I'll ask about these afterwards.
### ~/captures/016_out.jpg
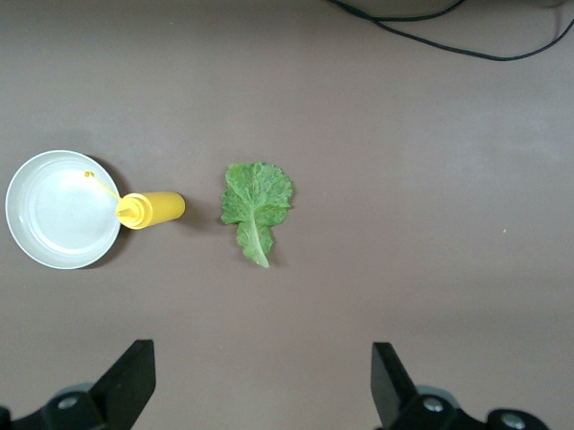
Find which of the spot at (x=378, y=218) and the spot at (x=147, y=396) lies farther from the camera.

The spot at (x=378, y=218)

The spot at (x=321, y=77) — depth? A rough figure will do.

Approximately 59 centimeters

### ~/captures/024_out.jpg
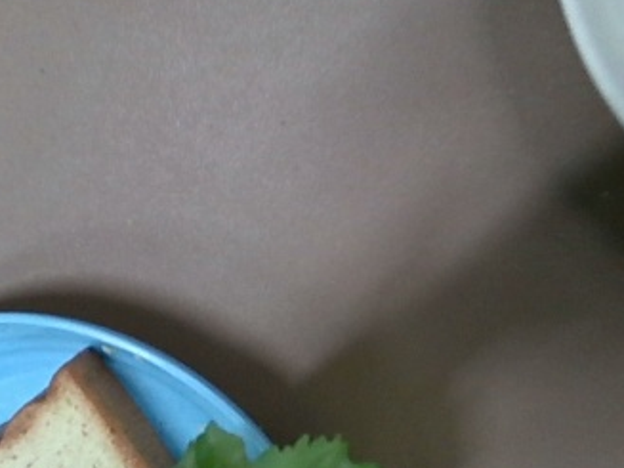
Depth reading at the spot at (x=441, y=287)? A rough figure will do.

Approximately 23 centimeters

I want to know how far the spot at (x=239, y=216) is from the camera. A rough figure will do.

Approximately 23 centimeters

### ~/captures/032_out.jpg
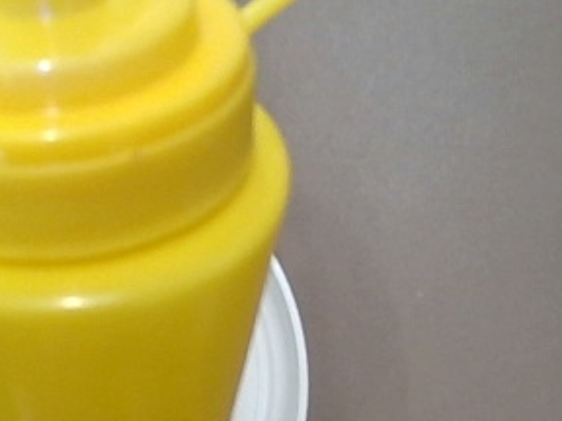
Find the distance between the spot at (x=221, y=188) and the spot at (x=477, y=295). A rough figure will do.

Approximately 25 centimeters

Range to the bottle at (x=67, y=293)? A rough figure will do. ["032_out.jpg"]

Approximately 6 centimeters

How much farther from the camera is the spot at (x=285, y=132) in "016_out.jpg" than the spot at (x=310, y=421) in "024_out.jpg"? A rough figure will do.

36 centimeters

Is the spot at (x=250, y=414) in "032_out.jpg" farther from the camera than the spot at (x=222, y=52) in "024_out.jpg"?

Yes

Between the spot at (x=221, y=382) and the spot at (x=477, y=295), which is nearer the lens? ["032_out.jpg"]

The spot at (x=221, y=382)

